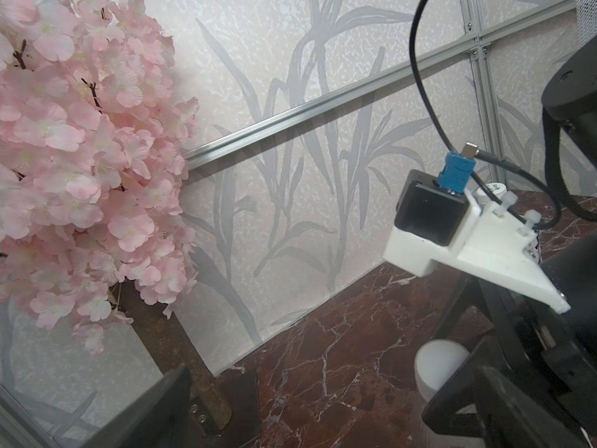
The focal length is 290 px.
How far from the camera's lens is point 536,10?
1.868 feet

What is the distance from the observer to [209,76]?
568mm

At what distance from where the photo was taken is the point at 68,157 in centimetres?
26.3

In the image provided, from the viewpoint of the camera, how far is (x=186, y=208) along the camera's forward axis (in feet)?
1.95

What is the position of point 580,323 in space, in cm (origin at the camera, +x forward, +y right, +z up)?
(12.8, 13.8, -4.6)

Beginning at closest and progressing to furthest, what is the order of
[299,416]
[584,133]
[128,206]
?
[584,133] → [128,206] → [299,416]

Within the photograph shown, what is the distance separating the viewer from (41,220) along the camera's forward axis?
26.2cm

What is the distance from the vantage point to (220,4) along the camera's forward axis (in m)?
0.55

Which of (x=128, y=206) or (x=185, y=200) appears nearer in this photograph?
(x=128, y=206)

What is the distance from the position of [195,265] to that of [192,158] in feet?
0.66

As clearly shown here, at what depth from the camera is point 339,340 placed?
0.55 metres

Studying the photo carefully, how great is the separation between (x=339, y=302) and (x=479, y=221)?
518mm

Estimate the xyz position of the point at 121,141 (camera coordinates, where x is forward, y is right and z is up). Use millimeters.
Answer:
(298, -168, 75)

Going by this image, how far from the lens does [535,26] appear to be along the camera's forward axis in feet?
1.97

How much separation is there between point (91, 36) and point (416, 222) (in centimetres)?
33.8

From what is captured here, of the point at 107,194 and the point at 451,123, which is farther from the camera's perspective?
the point at 451,123

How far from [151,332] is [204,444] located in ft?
0.66

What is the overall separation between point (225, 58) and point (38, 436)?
0.71 meters

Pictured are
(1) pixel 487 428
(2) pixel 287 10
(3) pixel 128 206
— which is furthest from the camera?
(2) pixel 287 10

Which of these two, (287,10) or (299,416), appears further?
(287,10)

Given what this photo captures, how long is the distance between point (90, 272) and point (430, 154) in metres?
0.75

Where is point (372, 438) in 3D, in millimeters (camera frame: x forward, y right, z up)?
(368, 97, -259)

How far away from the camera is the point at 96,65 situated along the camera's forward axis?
306 millimetres
